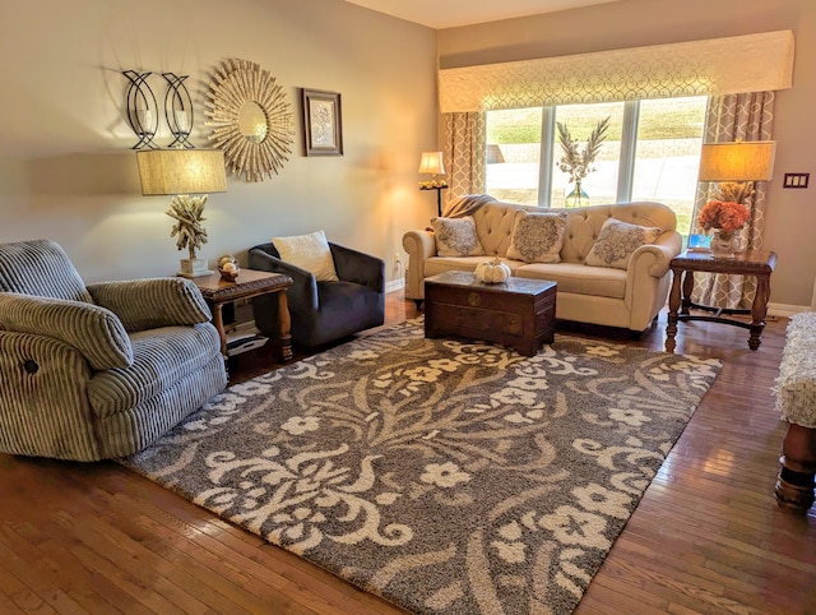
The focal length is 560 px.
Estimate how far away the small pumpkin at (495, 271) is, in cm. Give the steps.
Edges: (473, 272), (511, 272)
Real span ~ 26.7 cm
Span in the image = 511 - 473 = 38 px
Distance = focal length * real span / span in the image = 560 * 26.7 / 38 = 393.5 cm
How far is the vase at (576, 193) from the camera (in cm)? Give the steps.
Edges: (576, 181), (576, 208)
Real span ~ 26.0 cm
Span in the image = 208 - 181 = 27 px
Distance = focal length * real span / span in the image = 560 * 26.0 / 27 = 539.3 cm
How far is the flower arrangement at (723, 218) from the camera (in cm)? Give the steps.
Edges: (699, 214), (749, 218)
Real span ~ 35.0 cm
Span in the image = sqrt((749 - 699)**2 + (218 - 214)**2) = 50 px
Distance = focal length * real span / span in the image = 560 * 35.0 / 50 = 392.0 cm
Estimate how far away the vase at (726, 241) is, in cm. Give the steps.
Edges: (711, 243), (737, 243)
Real span ~ 18.7 cm
Span in the image = 737 - 711 = 26 px
Distance = focal length * real span / span in the image = 560 * 18.7 / 26 = 402.8 cm
